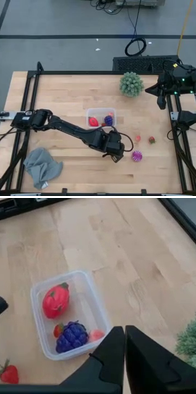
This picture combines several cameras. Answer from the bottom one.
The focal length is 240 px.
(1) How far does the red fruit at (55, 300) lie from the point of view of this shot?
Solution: 45.4 cm
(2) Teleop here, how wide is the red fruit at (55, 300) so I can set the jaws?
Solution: 5.1 cm
